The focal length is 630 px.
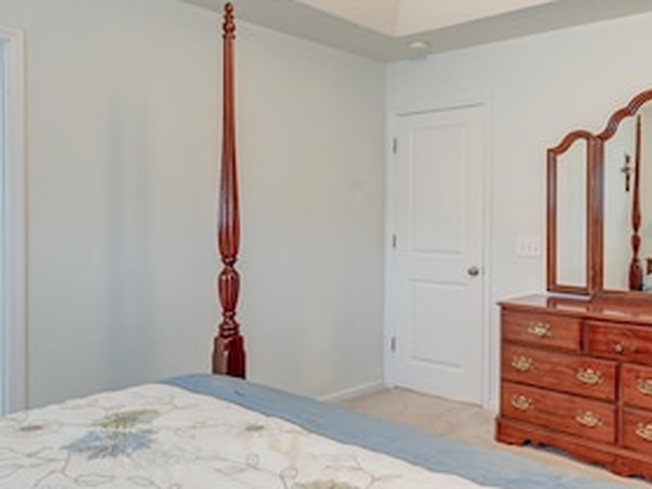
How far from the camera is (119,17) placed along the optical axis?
317 cm

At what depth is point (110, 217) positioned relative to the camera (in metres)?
3.21

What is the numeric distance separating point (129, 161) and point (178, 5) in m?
0.87

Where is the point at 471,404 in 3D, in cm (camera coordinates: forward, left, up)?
(409, -98, -104)

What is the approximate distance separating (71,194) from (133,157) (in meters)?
0.35

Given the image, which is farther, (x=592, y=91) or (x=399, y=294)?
(x=399, y=294)

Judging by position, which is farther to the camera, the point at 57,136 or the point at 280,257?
the point at 280,257

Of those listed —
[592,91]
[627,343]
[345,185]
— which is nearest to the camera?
[627,343]

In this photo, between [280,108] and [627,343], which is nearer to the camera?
[627,343]

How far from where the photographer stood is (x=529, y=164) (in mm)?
3758

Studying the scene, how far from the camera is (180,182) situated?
3432mm

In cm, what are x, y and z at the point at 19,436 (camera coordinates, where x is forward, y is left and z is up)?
(171, 75, -48)

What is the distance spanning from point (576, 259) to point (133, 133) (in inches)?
99.0

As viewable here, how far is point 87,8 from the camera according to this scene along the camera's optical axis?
3.06 m

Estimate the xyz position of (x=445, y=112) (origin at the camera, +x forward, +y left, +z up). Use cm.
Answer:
(418, -83, 90)

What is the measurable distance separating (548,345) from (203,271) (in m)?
1.89

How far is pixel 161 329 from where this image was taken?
11.2 feet

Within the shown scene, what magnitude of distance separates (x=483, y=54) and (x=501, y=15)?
662 mm

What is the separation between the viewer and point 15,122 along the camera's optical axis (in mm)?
2869

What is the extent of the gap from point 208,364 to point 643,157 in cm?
261

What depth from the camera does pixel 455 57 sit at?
4103mm

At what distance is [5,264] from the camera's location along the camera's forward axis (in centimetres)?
291

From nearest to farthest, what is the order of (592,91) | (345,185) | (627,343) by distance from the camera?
(627,343) → (592,91) → (345,185)
